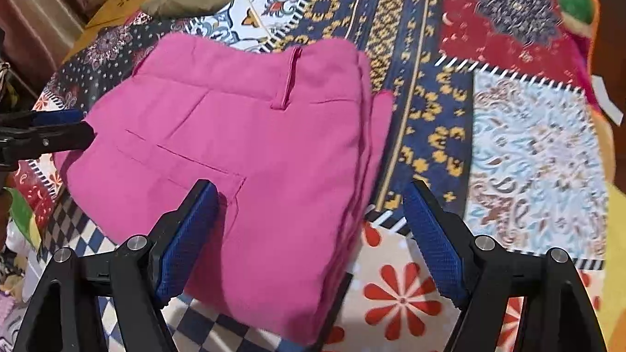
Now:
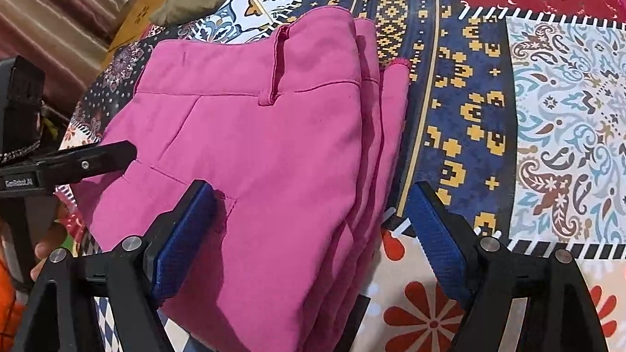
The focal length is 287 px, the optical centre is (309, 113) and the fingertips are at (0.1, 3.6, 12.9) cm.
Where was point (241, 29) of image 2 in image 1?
[238, 37]
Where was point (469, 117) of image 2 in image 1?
[435, 144]
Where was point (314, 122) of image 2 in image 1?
[317, 129]
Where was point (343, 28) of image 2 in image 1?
[349, 58]
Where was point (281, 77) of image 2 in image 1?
[292, 88]
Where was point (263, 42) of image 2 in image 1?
[272, 55]
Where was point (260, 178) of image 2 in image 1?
[266, 171]
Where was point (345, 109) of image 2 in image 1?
[346, 122]
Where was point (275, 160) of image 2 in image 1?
[280, 157]
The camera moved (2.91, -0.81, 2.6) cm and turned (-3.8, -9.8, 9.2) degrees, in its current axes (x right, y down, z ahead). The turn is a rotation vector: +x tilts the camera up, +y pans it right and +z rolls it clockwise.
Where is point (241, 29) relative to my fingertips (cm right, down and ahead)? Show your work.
Same point in image 1: (238, 37)
Lens distortion: small
Corrected for the turn = (238, 37) rotated by (3.8, 9.8, -9.2) degrees = (275, 27)
Parallax in x = 275 - 241 = 34 px
Pixels from centre = 275 - 309 = -34 px
Depth = (focal length · move right - pixels from centre · move ahead) / parallax = (287 · 2.91 - (-34) · 2.6) / 34 = (835.17 - (-88.4)) / 34 = 923.57 / 34 = 27.2 cm
Right of the camera ≈ -6.7 cm
Down from the camera ≈ -8.3 cm
Offset = (right, down, depth) - fingertips = (-6.7, -8.3, 27.2) - (0.1, 3.6, 12.9) = (-6.8, -11.9, 14.3) cm
If I closed now, would that point be between the fingertips? no
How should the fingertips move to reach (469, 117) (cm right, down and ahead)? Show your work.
Same point in image 1: (435, 144)
Lens distortion: too large to triangulate
Depth ≈ 13.2 cm
Right of the camera ≈ 8.3 cm
Down from the camera ≈ 0.2 cm
Offset = (right, down, depth) - fingertips = (8.3, 0.2, 13.2) - (0.1, 3.6, 12.9) = (8.2, -3.4, 0.3) cm
If I closed now, would that point be between the fingertips? no
